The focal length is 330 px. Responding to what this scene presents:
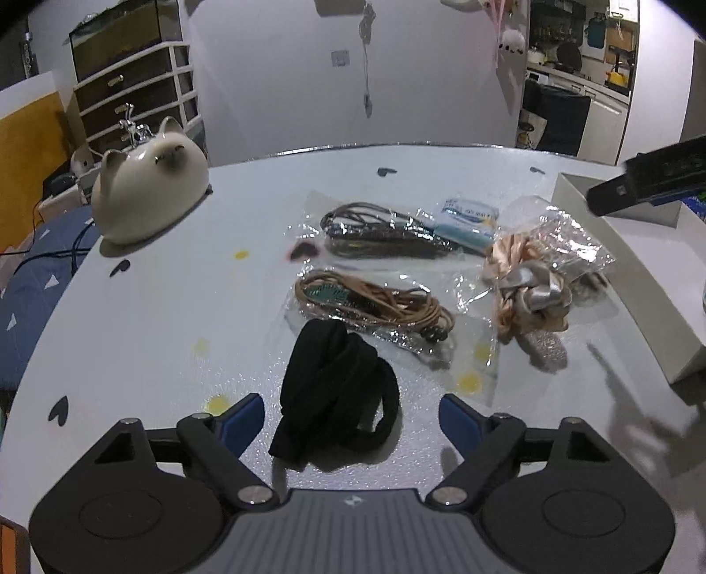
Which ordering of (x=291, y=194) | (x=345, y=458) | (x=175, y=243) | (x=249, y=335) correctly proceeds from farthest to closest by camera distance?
(x=291, y=194)
(x=175, y=243)
(x=249, y=335)
(x=345, y=458)

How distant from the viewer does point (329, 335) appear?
16.8 cm

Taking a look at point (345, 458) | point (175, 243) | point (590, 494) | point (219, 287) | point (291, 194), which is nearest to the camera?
point (590, 494)

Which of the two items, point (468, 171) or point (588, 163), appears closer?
point (468, 171)

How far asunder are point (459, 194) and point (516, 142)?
1072 mm

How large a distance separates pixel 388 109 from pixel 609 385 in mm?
1087

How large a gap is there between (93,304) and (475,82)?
123.9 cm

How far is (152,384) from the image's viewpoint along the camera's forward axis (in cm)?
20.8

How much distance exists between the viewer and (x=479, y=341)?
0.732 feet

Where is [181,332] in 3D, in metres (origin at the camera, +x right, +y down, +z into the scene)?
(-0.137, 0.008, 0.241)

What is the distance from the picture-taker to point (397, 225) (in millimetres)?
290

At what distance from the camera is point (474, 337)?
0.226 meters

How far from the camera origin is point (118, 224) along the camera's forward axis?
1.009ft

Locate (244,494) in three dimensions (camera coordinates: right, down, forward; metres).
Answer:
(-0.023, 0.036, 0.060)

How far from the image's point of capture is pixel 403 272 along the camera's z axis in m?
0.275

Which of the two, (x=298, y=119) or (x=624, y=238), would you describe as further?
(x=298, y=119)

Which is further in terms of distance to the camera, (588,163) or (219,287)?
(588,163)

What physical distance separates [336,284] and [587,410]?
205 millimetres

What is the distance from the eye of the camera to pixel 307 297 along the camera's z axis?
241 millimetres

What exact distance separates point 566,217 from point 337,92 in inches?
37.00

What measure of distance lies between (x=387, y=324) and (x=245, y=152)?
3.502ft

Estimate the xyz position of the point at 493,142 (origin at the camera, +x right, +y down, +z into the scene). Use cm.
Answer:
(54.6, -69.5, 105.1)

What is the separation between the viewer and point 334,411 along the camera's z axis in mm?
159
